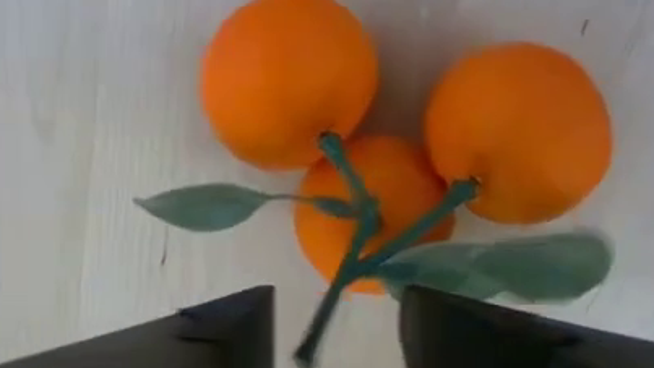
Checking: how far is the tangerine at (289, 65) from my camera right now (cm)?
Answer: Roughly 11.2 cm from the viewpoint.
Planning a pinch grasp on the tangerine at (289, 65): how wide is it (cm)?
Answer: Roughly 4.1 cm.
